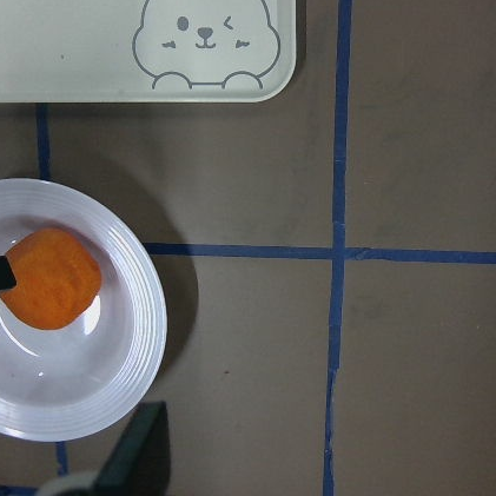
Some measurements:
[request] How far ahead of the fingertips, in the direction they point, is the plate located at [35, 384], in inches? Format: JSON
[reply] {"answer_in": 12.1}
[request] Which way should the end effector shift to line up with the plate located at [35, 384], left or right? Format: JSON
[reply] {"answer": "left"}
